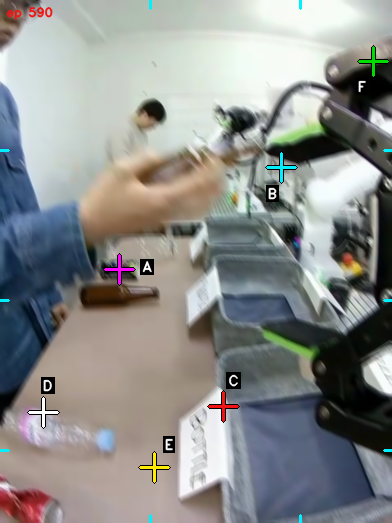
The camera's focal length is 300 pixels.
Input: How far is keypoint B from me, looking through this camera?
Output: ~254.1 cm
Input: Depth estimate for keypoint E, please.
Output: ~33.0 cm
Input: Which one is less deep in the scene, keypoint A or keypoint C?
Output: keypoint C
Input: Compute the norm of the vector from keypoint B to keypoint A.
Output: ~215.9 cm
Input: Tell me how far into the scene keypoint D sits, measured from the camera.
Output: ~34.9 cm
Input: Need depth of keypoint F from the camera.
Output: ~6.6 cm
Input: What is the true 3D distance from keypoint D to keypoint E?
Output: ~17.7 cm
